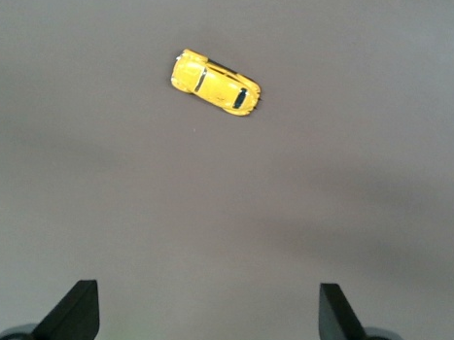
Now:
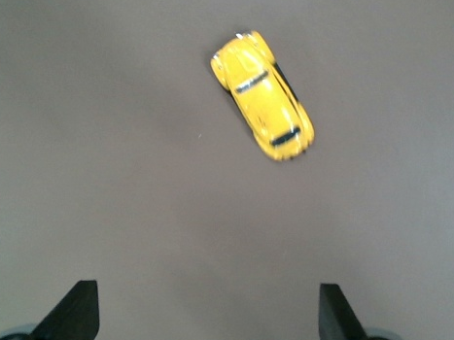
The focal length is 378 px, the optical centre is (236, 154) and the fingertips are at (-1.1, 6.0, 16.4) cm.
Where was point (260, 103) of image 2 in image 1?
[212, 89]
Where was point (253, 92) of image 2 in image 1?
[204, 85]
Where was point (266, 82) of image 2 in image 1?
[208, 74]
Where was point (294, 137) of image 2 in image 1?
[245, 95]
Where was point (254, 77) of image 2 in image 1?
[200, 76]
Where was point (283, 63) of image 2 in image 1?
[213, 55]
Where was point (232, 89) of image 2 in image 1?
[193, 91]
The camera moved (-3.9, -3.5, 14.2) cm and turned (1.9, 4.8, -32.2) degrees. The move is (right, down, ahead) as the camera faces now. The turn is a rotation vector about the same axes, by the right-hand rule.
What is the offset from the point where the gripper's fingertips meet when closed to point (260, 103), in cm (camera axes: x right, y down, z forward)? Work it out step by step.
Same point in image 1: (212, 89)
Lens distortion: small
With the camera's turn undone = (212, 89) rotated by (-1.9, -4.8, 32.2) degrees = (217, 89)
Shift in x = 217 − 260 = -43 px
Pixels from centre = 217 − 236 = -19 px
Depth = (focal length × move right − pixels from centre × move ahead) ÷ shift = (378 × (-3.9) − (-19) × 14.2) ÷ (-43) = (-1474.2 − (-269.8)) ÷ (-43) = -1204.4 ÷ (-43) = 28.0 cm
Right of the camera = (x − centre x) × depth ÷ focal length = (260 − 236) × 28.0 ÷ 378 = 1.8 cm
Down from the camera = (y − centre y) × depth ÷ focal length = (103 − 154) × 28.0 ÷ 378 = -3.8 cm
Offset = (right, down, depth) − fingertips = (1.8, -3.8, 28.0) − (-1.1, 6.0, 16.4) = (2.9, -9.8, 11.6) cm
Between the fingers? no
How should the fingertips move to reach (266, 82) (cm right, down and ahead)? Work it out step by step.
Same point in image 1: (208, 74)
Lens distortion: small
With the camera's turn undone = (208, 74) rotated by (-1.9, -4.8, 32.2) degrees = (221, 75)
Shift in x = 221 − 266 = -45 px
Pixels from centre = 221 − 236 = -15 px
Depth = (focal length × move right − pixels from centre × move ahead) ÷ shift = (378 × (-3.9) − (-15) × 14.2) ÷ (-45) = (-1474.2 − (-213)) ÷ (-45) = -1261.2 ÷ (-45) = 28.0 cm
Right of the camera = (x − centre x) × depth ÷ focal length = (266 − 236) × 28.0 ÷ 378 = 2.2 cm
Down from the camera = (y − centre y) × depth ÷ focal length = (82 − 154) × 28.0 ÷ 378 = -5.3 cm
Offset = (right, down, depth) − fingertips = (2.2, -5.3, 28.0) − (-1.1, 6.0, 16.4) = (3.3, -11.3, 11.6) cm
Between the fingers? no
